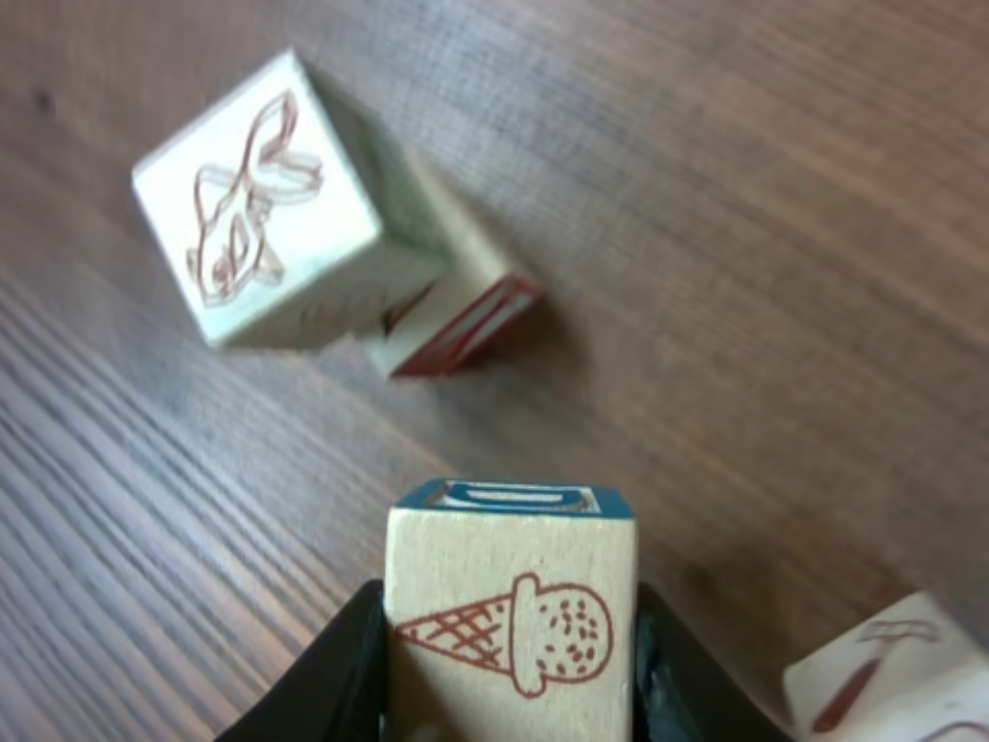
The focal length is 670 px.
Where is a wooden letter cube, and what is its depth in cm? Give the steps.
Location: (509, 559)
Edges: (386, 609), (633, 614)
Size in the image = √((633 − 386)² + (614 − 609)²) = 247 px
Real size ≈ 2.9 cm
Depth = focal length × real size / size in the image = 670 × 2.9 / 247 = 7.9 cm
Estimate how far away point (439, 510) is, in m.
0.081
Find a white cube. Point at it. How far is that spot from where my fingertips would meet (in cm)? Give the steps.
Where the fingertips would meet: pixel (509, 614), depth ≈ 9.5 cm
White cube: pixel (295, 225), depth ≈ 8.7 cm
Ahead = object depth − fingertip depth = 8.7 − 9.5 = -0.8 cm
Right of the fingertips ≈ -2.8 cm
Down from the fingertips ≈ -5.4 cm
Distance = √(ahead² + right² + down²) = √((-0.8)² + (-2.8)² + (-5.4)²) = 6.1 cm
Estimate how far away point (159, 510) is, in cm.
16.8
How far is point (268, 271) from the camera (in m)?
0.089
